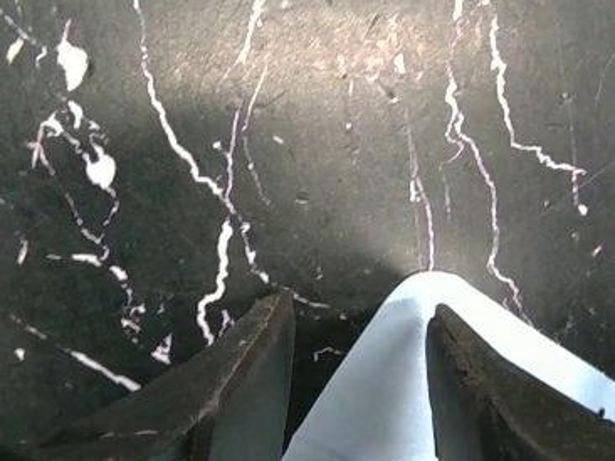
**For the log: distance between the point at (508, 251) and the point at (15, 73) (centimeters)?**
Taking depth into account, the point at (508, 251) and the point at (15, 73) are 11.6 cm apart.

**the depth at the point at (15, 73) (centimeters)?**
The depth of the point at (15, 73) is 13.8 cm.

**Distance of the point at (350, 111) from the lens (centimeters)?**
The point at (350, 111) lies at roughly 14.8 cm from the camera.

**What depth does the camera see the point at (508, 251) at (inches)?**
The point at (508, 251) has a depth from the camera of 6.2 in.

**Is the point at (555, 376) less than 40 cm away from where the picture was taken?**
yes

